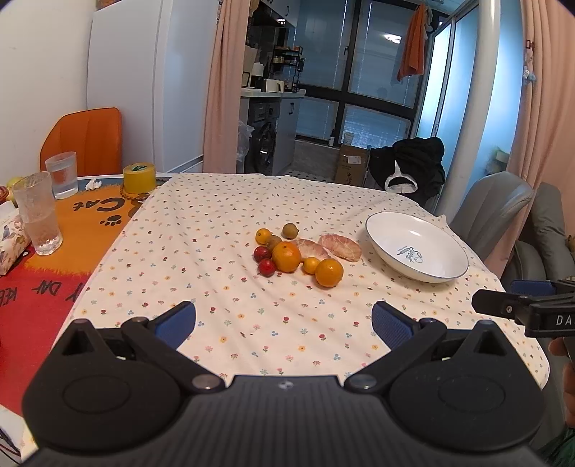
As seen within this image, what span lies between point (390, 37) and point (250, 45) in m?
1.492

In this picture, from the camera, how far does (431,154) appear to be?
4.127ft

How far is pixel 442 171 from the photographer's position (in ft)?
4.065

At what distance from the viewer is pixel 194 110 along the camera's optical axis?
109.0 cm

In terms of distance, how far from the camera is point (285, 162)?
9.099 ft

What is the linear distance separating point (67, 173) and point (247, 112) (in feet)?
4.506

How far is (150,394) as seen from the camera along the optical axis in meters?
0.049

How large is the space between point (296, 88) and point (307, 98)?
0.190 meters

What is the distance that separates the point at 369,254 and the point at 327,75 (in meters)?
2.801

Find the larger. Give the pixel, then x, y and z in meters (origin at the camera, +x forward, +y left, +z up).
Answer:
(286, 255), at (0.368, -0.002, -0.021)

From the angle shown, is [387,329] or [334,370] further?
[334,370]

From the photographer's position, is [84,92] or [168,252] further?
[84,92]

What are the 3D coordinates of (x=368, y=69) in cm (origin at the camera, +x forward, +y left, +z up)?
(234.0, -89.2, 183.5)

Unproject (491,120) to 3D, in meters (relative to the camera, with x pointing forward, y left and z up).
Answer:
(1.009, -1.116, 0.647)

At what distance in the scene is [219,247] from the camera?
1.327ft

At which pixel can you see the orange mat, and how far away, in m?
[90, 223], 0.415 m

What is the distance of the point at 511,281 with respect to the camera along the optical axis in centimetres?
105.3

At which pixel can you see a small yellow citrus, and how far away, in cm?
(311, 264), 37.6 cm

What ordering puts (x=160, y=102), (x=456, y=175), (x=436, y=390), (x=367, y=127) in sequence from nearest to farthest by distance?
(x=436, y=390), (x=160, y=102), (x=456, y=175), (x=367, y=127)

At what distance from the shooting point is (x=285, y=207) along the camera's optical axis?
0.555 meters

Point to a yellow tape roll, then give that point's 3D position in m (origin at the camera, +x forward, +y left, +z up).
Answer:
(139, 178), at (0.521, 0.323, 0.139)
